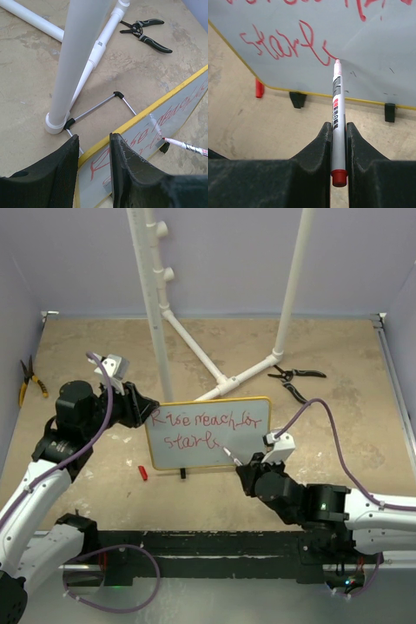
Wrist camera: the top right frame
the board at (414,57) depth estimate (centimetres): 15
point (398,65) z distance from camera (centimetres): 17
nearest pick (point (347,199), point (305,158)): point (305,158)
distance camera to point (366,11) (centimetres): 15
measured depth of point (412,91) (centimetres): 19
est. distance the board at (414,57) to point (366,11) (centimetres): 6
